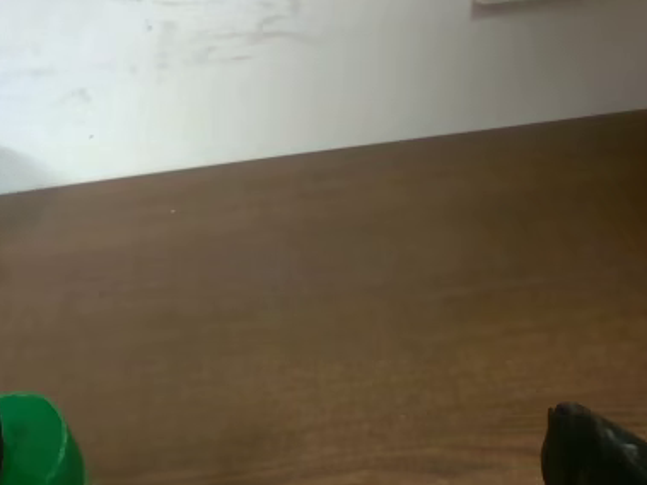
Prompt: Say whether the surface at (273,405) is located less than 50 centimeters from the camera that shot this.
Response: Yes.

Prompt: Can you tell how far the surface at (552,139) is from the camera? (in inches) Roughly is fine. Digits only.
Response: 26

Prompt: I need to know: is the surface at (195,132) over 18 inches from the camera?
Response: Yes.

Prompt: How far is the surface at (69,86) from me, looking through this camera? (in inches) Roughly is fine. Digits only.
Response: 21

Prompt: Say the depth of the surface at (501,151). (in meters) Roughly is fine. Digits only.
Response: 0.63

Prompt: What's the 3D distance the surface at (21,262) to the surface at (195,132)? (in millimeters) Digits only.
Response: 231

